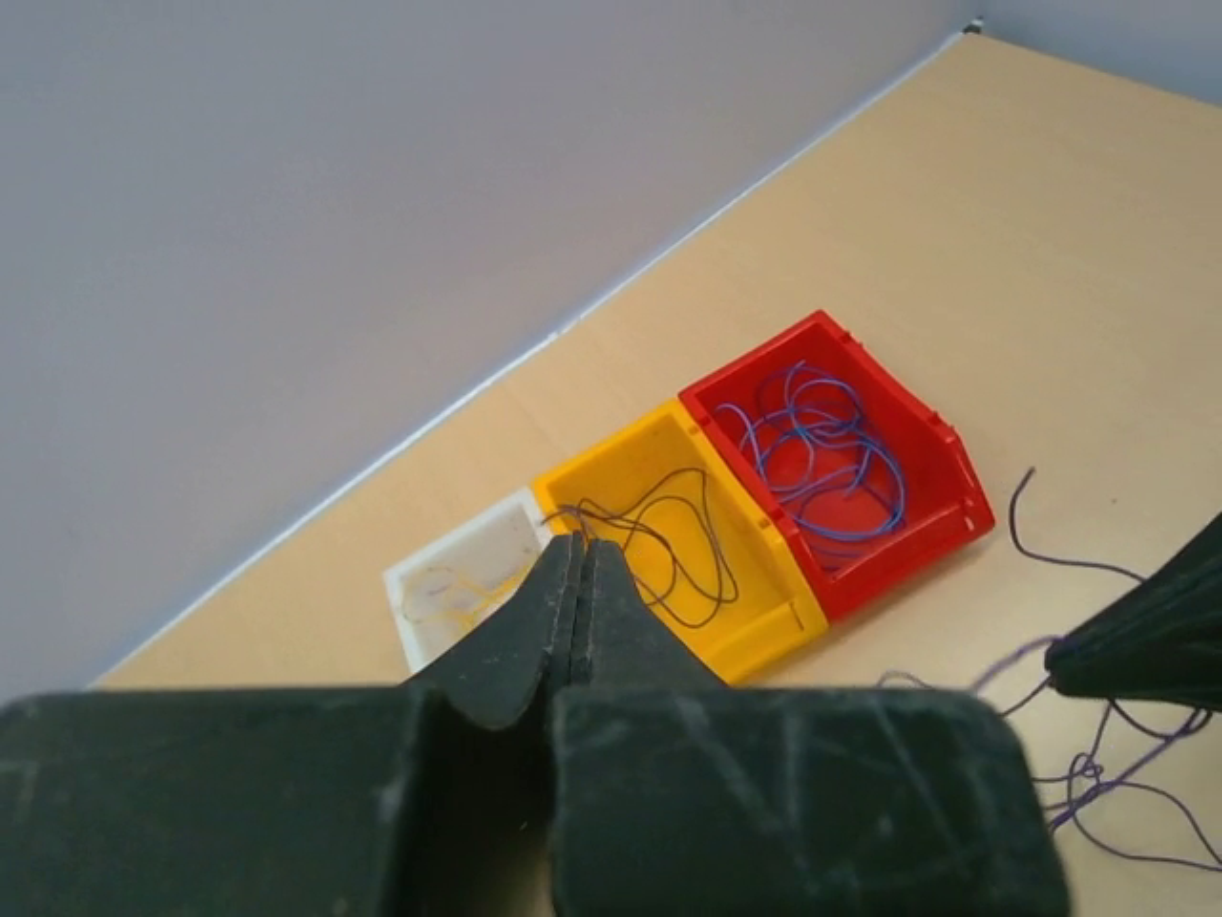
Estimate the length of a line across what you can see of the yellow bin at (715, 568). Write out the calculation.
Real size ≈ 18.1 cm
Edge pixels: (600, 445), (767, 663)
Size in the image = √((767 − 600)² + (663 − 445)²) = 275 px
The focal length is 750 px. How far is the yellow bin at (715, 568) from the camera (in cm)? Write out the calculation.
Distance = focal length × real size / size in the image = 750 × 18.1 / 275 = 49.4 cm
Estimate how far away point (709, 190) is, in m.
0.712
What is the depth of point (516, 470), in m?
0.634
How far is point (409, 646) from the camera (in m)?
0.501
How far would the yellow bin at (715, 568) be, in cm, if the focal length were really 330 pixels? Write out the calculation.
Distance = focal length × real size / size in the image = 330 × 18.1 / 275 = 21.7 cm
